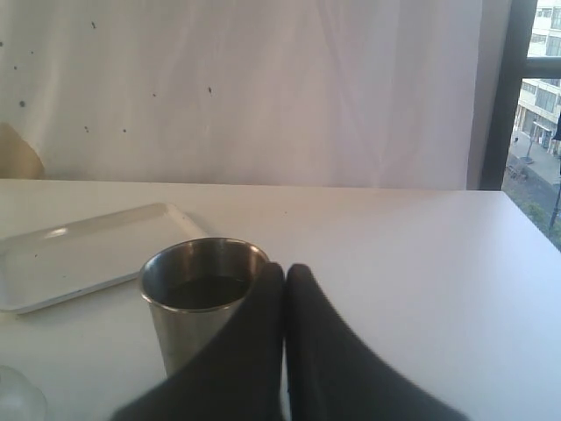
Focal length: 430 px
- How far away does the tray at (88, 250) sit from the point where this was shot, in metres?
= 0.571
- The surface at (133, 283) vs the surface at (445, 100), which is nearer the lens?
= surface at (133, 283)
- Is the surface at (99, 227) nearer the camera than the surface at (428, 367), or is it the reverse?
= surface at (428, 367)
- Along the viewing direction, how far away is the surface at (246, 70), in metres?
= 0.692
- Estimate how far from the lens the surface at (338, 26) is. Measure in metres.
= 0.648
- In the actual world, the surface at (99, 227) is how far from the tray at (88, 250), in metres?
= 0.064
